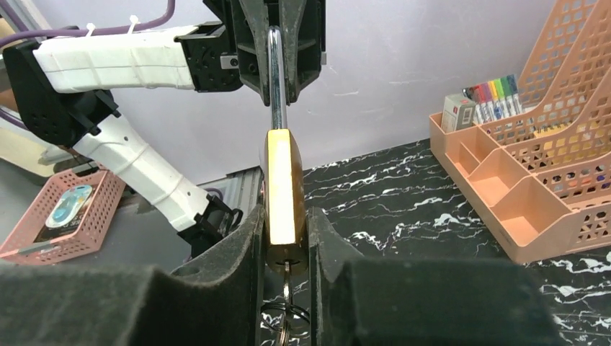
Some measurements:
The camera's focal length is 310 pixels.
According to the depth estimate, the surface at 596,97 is 48.3 cm from the camera.
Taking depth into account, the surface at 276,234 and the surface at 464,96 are 61.8 cm apart.
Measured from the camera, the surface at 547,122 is 59.4 cm away.
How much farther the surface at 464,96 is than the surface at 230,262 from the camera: 52.5 cm.
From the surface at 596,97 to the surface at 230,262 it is 63.8 cm.
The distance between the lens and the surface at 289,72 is 17.0 cm.
